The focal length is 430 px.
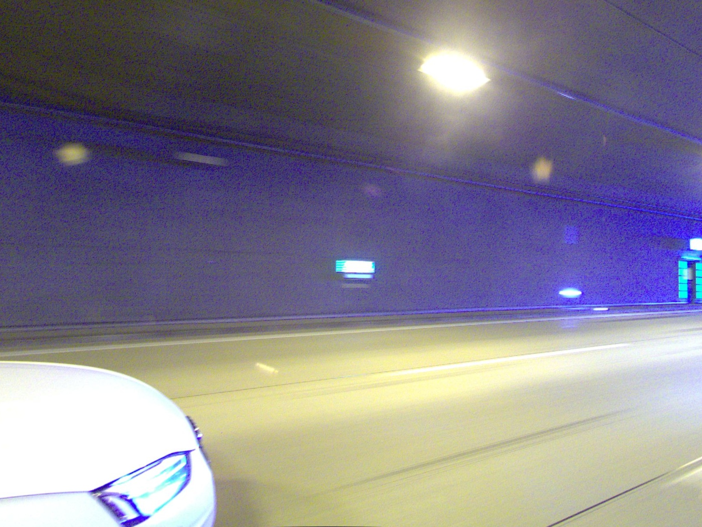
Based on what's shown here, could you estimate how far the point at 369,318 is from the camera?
1117 centimetres

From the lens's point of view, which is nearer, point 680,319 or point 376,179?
point 376,179

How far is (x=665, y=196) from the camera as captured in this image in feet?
66.4

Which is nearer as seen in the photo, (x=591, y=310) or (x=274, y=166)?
(x=274, y=166)

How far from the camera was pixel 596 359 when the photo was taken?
742 cm

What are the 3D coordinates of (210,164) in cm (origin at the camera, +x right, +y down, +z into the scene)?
(-332, -223, 1008)

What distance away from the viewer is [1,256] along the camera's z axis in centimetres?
787

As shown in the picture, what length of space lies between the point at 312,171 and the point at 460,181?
549 centimetres

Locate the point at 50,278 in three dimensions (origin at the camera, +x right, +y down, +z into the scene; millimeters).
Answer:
(-5969, 279, 8331)

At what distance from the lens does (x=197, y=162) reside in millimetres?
9686

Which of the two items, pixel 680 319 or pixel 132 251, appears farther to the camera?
pixel 680 319

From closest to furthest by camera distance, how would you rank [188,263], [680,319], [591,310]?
[188,263] < [680,319] < [591,310]

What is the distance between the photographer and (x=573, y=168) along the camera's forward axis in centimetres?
1513

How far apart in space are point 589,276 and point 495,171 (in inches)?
285

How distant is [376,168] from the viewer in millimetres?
12649

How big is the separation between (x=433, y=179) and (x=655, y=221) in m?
14.2

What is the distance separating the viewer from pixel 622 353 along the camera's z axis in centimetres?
816

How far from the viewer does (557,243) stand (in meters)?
17.4

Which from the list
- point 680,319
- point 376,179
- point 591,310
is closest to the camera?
point 376,179

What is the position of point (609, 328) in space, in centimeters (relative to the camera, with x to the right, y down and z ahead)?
(668, 161, 1150)

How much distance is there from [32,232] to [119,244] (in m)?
1.53

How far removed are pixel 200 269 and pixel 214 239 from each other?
76 centimetres

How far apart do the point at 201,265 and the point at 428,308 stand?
7.16 m
